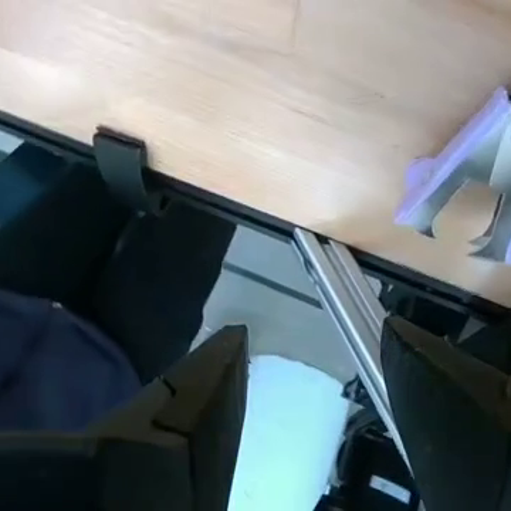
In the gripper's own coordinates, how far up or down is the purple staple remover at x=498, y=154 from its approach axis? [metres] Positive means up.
0.035
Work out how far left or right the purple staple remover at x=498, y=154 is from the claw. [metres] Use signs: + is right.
0.064
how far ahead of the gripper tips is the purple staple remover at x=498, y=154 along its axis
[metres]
0.055
